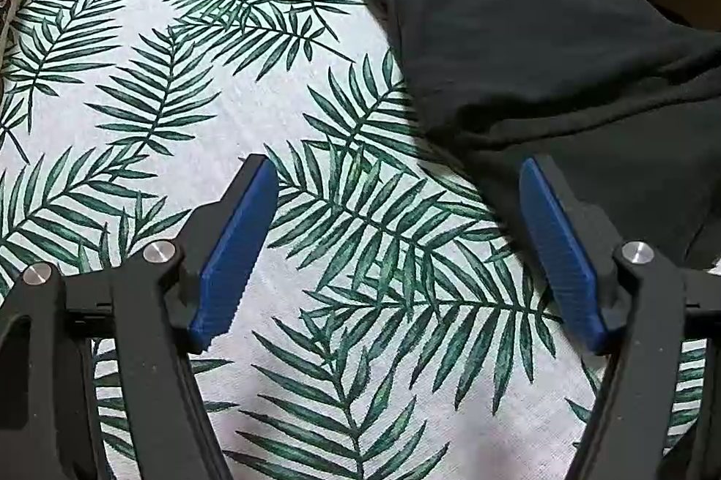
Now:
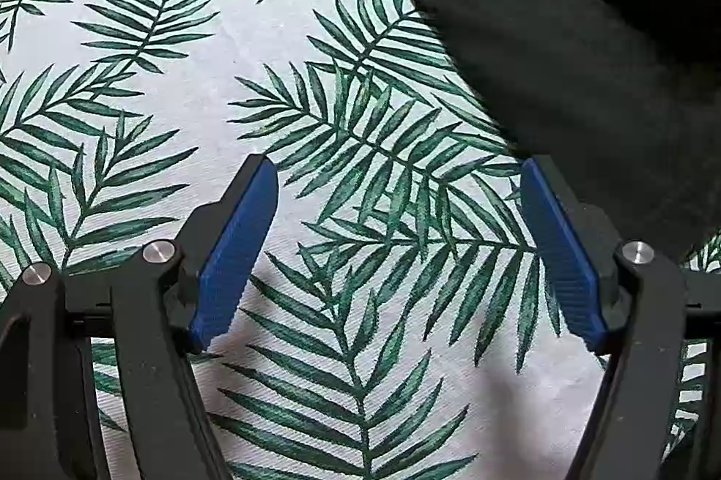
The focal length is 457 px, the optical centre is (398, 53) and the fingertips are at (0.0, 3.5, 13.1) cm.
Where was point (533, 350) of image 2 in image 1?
[508, 396]
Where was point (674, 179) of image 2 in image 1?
[658, 222]
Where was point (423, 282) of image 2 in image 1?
[409, 340]
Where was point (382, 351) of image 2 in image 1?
[374, 398]
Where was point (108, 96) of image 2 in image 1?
[125, 178]
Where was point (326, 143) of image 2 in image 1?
[322, 217]
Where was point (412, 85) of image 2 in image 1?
[399, 158]
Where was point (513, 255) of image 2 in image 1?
[491, 313]
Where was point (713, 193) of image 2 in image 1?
[690, 239]
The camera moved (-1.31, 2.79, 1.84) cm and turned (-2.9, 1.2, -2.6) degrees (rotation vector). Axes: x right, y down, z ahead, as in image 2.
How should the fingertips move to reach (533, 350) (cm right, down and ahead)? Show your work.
Match in image 1: (508, 396)
Lens distortion: significant, but it mostly cancels in the depth
With the camera's turn undone = (508, 396) rotated by (2.9, -1.2, 2.6) degrees = (480, 364)
Disparity in x = 480 - 533 = -53 px
Pixels from centre = 480 - 398 = 82 px
Depth = (focal length · move right - pixels from centre · move ahead) / disparity = (457 · (-1.31) - 82 · 1.84) / (-53) = (-598.67 - 150.88) / (-53) = -749.55 / (-53) = 14.1 cm
Right of the camera ≈ 5.2 cm
Down from the camera ≈ 11.3 cm
Offset = (right, down, depth) - fingertips = (5.2, 11.3, 14.1) - (0.0, 3.5, 13.1) = (5.2, 7.8, 1.0) cm
Between the fingers? no
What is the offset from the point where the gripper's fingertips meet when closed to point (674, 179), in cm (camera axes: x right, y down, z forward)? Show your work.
Match in image 1: (658, 222)
Lens distortion: too large to triangulate
Depth by eye ≈ 19.2 cm
Right of the camera ≈ 13.9 cm
Down from the camera ≈ 6.3 cm
Offset = (right, down, depth) - fingertips = (13.9, 6.3, 19.2) - (0.0, 3.5, 13.1) = (13.9, 2.8, 6.1) cm
Between the fingers? no
